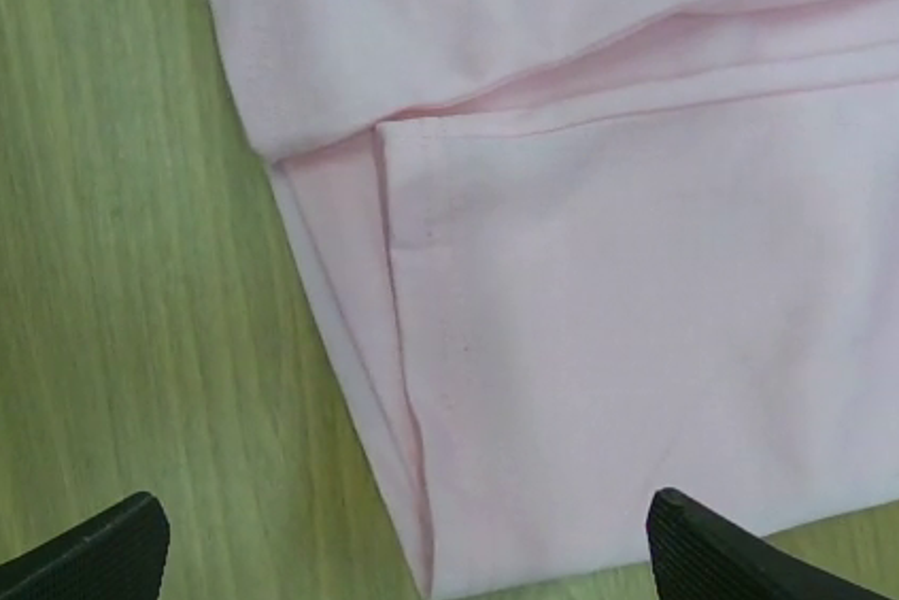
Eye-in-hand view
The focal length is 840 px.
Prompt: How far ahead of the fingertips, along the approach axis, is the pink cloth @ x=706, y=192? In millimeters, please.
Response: 121 mm forward.

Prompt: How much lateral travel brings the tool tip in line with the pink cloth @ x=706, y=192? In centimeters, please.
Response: Looks like 8.6 cm to the right.

